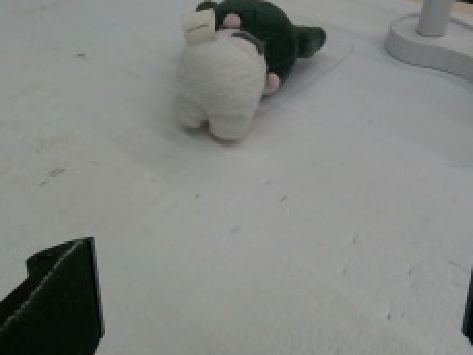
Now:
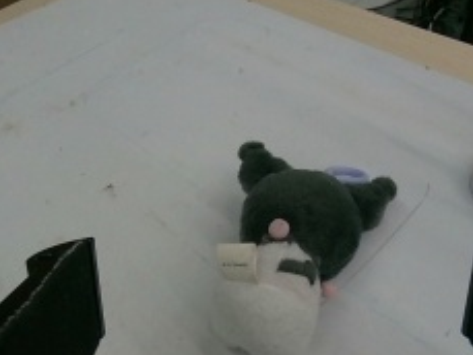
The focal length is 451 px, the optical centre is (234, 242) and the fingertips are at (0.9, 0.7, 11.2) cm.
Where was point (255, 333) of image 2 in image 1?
[214, 75]
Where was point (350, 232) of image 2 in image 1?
[289, 40]
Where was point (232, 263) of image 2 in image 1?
[194, 27]
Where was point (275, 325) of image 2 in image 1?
[230, 68]
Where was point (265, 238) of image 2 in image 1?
[221, 26]
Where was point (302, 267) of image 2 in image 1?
[251, 37]
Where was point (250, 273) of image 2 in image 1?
[210, 32]
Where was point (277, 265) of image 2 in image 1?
[232, 33]
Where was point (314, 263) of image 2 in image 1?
[261, 44]
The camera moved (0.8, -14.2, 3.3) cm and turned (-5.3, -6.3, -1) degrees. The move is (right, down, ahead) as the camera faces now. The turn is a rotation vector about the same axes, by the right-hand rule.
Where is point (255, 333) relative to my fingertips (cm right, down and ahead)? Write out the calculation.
Match in image 1: (214, 75)
Lens distortion: small
With the camera's turn undone = (214, 75) rotated by (5.3, 6.3, 1) degrees = (267, 25)
Shift in y = 25 − 333 = -308 px
Pixels from centre = 25 − 242 = -217 px
Depth = (focal length × move down − pixels from centre × move ahead) ÷ shift = (451 × (-14.2) − (-217) × 3.3) ÷ (-308) = (-6404.2 − (-716.1)) ÷ (-308) = -5688.1 ÷ (-308) = 18.5 cm
Right of the camera = (x − centre x) × depth ÷ focal length = (255 − 234) × 18.5 ÷ 451 = 0.9 cm
Down from the camera = (y − centre y) × depth ÷ focal length = (333 − 242) × 18.5 ÷ 451 = 3.7 cm
Offset = (right, down, depth) − fingertips = (0.9, 3.7, 18.5) − (0.9, 0.7, 11.2) = (0.0, 3.0, 7.3) cm
Between the fingers? no
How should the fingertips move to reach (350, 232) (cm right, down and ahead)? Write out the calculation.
Match in image 1: (289, 40)
Lens distortion: small
With the camera's turn undone = (289, 40) rotated by (5.3, 6.3, 1) degrees = (348, -16)
Shift in y = -16 − 232 = -248 px
Pixels from centre = -16 − 242 = -258 px
Depth = (focal length × move down − pixels from centre × move ahead) ÷ shift = (451 × (-14.2) − (-258) × 3.3) ÷ (-248) = (-6404.2 − (-851.4)) ÷ (-248) = -5552.8 ÷ (-248) = 22.4 cm
Right of the camera = (x − centre x) × depth ÷ focal length = (350 − 234) × 22.4 ÷ 451 = 5.8 cm
Down from the camera = (y − centre y) × depth ÷ focal length = (232 − 242) × 22.4 ÷ 451 = -0.5 cm
Offset = (right, down, depth) − fingertips = (5.8, -0.5, 22.4) − (0.9, 0.7, 11.2) = (4.9, -1.2, 11.2) cm
Between the fingers? no
